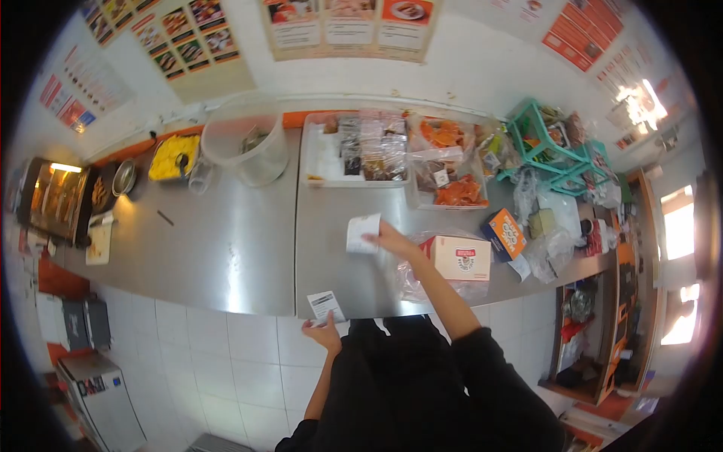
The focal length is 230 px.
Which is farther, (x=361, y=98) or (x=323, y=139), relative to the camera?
(x=323, y=139)

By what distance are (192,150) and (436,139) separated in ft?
3.061

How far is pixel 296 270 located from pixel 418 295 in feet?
1.256

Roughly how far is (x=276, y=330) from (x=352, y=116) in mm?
1373

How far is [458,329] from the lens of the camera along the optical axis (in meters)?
0.385

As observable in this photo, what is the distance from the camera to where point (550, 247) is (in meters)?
0.709

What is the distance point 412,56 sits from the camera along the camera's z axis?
0.507 metres

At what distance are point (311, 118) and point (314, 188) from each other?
27.5cm

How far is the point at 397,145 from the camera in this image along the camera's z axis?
2.486ft

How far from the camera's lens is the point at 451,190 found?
2.502 ft

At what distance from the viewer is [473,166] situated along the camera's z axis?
2.642 feet

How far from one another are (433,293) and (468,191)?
18.19 inches

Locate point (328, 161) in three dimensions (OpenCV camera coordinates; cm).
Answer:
(-10.2, -23.4, 78.9)

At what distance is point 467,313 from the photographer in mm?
396

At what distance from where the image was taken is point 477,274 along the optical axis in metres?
0.547

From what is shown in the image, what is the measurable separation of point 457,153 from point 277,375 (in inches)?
66.76

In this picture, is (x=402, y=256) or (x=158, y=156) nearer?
(x=402, y=256)

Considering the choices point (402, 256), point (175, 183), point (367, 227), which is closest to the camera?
point (402, 256)

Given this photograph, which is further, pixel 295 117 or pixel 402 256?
pixel 295 117

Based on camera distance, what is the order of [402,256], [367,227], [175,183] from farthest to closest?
[175,183] → [367,227] → [402,256]

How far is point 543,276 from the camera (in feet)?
2.251

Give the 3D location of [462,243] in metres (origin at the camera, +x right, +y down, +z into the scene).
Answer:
(0.272, 0.042, 0.557)

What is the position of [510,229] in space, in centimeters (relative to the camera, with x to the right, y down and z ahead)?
(55.7, 0.8, 71.2)
